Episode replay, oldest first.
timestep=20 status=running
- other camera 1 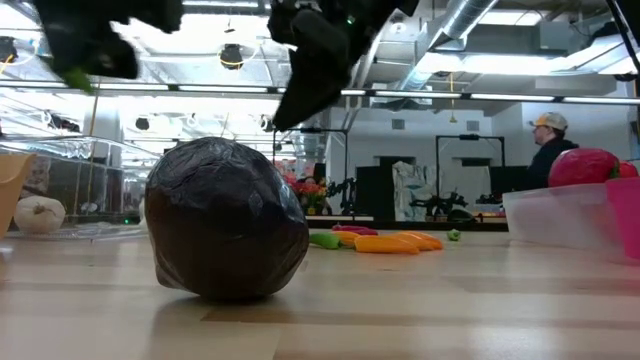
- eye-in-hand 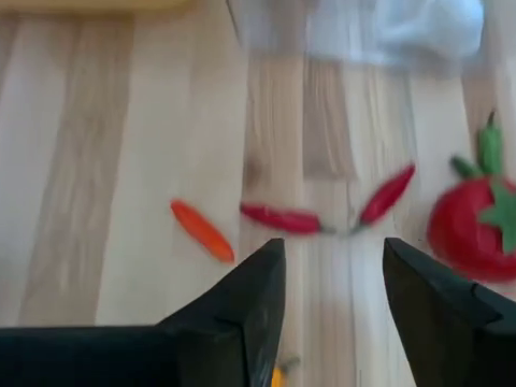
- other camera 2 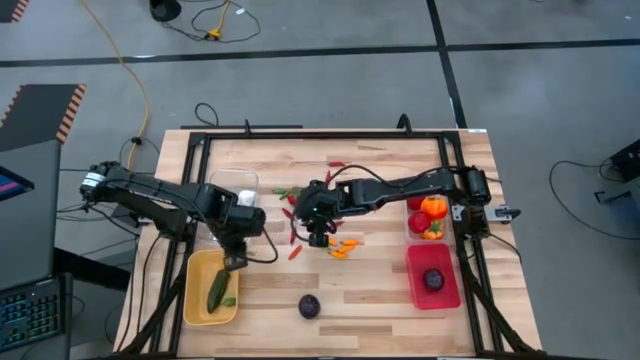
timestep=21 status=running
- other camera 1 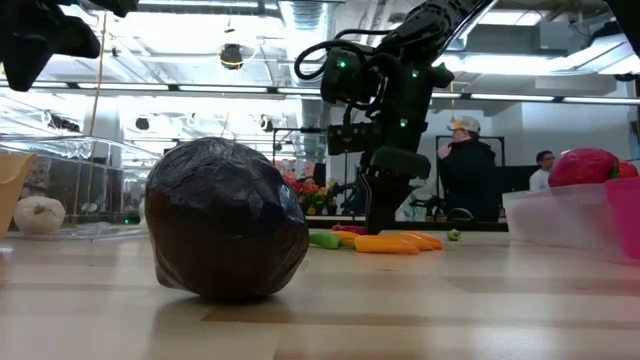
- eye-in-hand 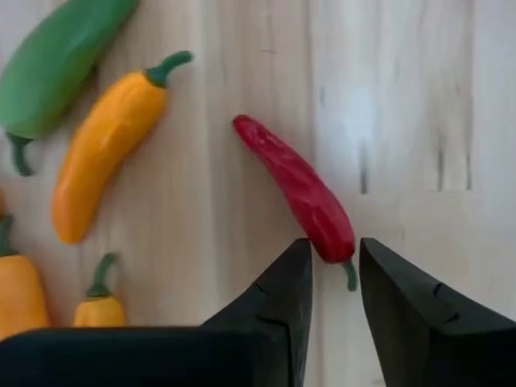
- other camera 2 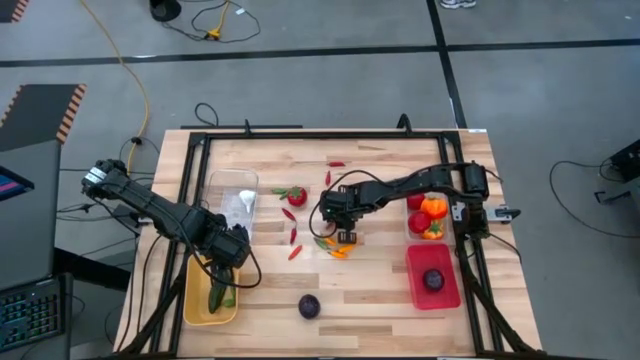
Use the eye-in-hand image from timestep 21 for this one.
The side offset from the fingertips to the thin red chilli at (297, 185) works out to 0.5 in left.
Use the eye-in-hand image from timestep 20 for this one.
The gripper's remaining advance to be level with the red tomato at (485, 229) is 3.1 in.
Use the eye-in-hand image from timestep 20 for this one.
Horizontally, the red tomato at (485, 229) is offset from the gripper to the right.
